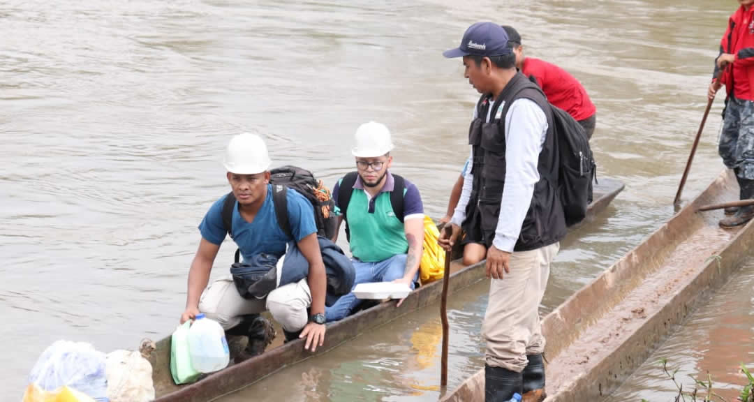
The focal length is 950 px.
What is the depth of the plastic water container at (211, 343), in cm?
541.0
